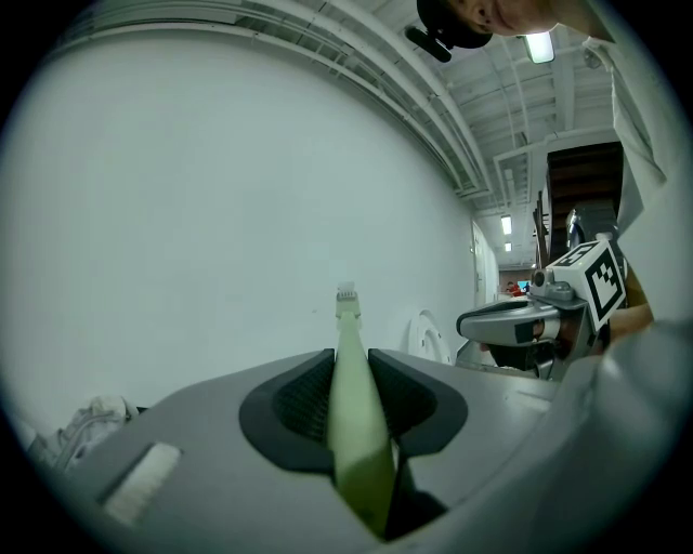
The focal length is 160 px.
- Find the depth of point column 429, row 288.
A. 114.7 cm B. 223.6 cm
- A
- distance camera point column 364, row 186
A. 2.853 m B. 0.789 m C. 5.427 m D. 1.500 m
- B
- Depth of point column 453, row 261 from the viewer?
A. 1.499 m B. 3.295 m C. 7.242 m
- A
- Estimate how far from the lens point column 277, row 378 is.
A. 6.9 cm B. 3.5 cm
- A
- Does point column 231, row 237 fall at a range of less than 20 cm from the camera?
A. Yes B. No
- B
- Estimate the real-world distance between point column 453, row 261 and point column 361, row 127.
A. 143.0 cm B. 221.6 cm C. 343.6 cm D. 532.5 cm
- A
